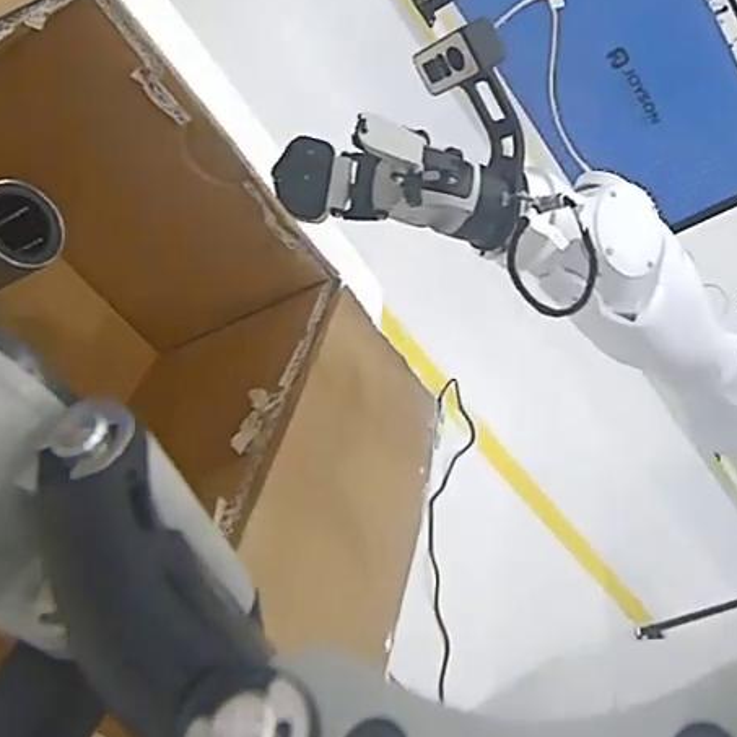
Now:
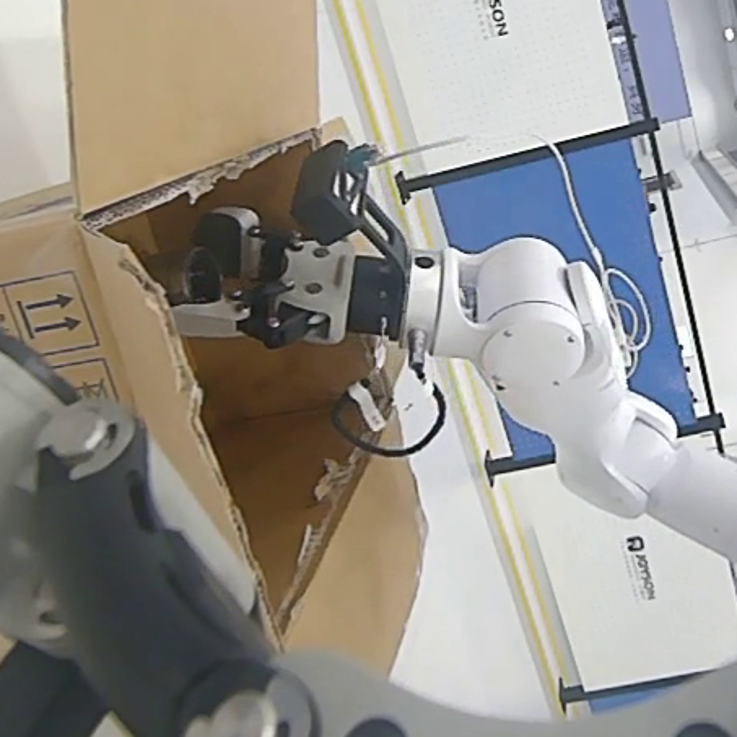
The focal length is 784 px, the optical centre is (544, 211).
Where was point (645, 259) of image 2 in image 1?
[698, 18]
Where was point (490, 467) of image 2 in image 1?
hidden
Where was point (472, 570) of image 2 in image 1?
[596, 363]
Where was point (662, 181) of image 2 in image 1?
out of view
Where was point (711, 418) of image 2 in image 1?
out of view
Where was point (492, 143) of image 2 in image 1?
out of view
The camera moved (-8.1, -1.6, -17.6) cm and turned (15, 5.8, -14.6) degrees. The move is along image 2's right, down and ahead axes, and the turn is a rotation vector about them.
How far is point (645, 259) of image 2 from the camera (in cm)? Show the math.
Same point in image 1: (698, 18)
Lens distortion: small
Without the rotation = (698, 18) rotated by (-15, -5.8, 14.6) degrees = (631, 259)
Shift in x = 631 − 645 = -14 px
Pixels from centre = 631 − 544 = 87 px
Depth = (focal length × move right − pixels from centre × move ahead) ÷ shift = (784 × (-8.1) − 87 × (-17.6)) ÷ (-14) = (-6350.4 − (-1531.2)) ÷ (-14) = -4819.2 ÷ (-14) = 344.2 cm
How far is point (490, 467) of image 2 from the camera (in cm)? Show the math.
Same point in image 1: hidden, so can't triangulate
Estimated depth ≈ 380.8 cm
